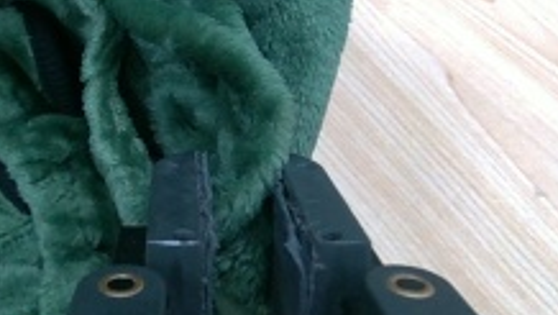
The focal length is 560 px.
- depth of pixel (413, 90): 234 millimeters
- Euclidean pixel (93, 195)–pixel (183, 126): 56 millimeters
- pixel (423, 65) ↔ pixel (413, 90) distance: 15 millimeters
